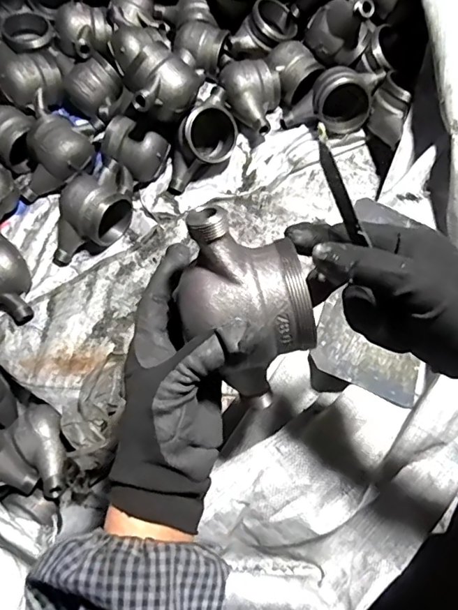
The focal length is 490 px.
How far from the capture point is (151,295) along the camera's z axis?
336 millimetres

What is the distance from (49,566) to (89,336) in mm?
450

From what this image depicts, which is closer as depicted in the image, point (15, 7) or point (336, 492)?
point (336, 492)

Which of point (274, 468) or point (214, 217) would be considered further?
point (274, 468)

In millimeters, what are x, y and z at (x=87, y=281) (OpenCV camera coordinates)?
(-206, -34, 710)

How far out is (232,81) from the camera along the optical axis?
0.728 metres

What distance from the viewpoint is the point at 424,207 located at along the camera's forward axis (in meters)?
0.618

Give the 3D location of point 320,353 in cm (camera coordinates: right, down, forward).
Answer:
(9.4, 5.0, 50.2)

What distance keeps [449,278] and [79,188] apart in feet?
1.753

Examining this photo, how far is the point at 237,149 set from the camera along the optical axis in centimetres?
76.0

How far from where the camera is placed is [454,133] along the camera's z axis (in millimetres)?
565

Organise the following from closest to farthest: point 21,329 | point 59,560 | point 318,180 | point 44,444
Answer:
1. point 59,560
2. point 44,444
3. point 21,329
4. point 318,180

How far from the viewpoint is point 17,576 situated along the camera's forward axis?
42.7 centimetres

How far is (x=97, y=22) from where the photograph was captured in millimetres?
779

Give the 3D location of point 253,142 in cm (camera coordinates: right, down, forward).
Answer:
(3.9, -25.4, 76.1)

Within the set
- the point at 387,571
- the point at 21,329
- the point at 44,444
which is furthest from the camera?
the point at 21,329

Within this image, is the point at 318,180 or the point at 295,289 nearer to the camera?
the point at 295,289

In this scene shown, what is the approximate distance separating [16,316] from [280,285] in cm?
49.7

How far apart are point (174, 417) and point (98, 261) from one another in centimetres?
48.3

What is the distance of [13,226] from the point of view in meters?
0.739

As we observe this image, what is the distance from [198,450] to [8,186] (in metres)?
0.564

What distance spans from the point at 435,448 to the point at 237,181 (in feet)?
1.545

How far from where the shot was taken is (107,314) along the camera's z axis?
69.9cm
